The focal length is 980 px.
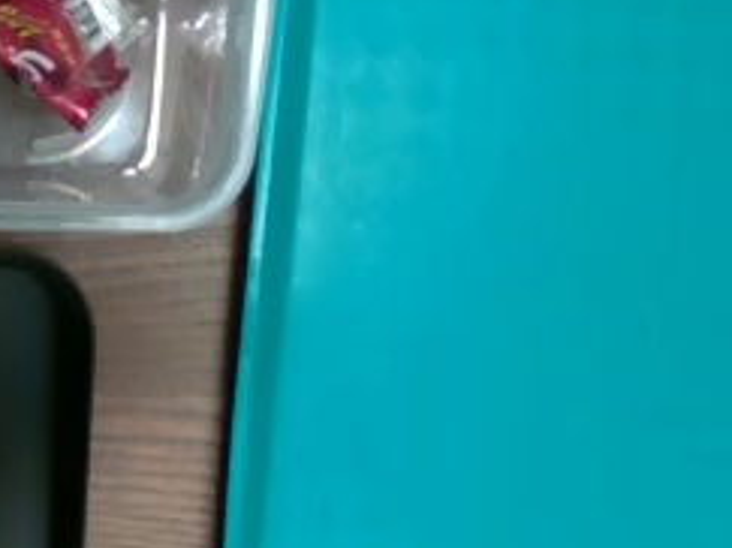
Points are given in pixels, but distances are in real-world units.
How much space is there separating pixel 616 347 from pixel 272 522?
133 millimetres

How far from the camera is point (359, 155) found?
326mm

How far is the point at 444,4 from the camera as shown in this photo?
1.079 feet

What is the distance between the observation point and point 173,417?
317 millimetres

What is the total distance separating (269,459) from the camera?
32.7 cm

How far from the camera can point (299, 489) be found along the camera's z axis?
332 millimetres

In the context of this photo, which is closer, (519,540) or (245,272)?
(245,272)

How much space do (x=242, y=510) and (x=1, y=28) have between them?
0.560ft

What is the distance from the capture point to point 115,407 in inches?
12.24

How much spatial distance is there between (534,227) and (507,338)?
0.04 m

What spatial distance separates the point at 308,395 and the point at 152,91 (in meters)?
0.11

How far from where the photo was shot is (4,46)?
0.24 meters

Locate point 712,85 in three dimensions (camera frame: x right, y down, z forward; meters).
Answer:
(0.112, -0.062, 0.361)

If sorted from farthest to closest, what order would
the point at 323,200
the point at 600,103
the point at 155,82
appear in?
the point at 600,103 → the point at 323,200 → the point at 155,82

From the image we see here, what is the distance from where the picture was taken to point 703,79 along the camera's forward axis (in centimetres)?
35.9

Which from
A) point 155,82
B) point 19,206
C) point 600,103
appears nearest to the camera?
point 19,206

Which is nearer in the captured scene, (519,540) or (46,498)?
(46,498)

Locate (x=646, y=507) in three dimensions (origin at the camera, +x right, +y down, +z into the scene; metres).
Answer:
(0.097, 0.084, 0.372)

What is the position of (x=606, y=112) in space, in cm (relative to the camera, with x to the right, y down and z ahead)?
(7.7, -5.2, 35.0)

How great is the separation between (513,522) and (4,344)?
187 millimetres

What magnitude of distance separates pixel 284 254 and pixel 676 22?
15.0cm

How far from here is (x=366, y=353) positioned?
33.3 centimetres
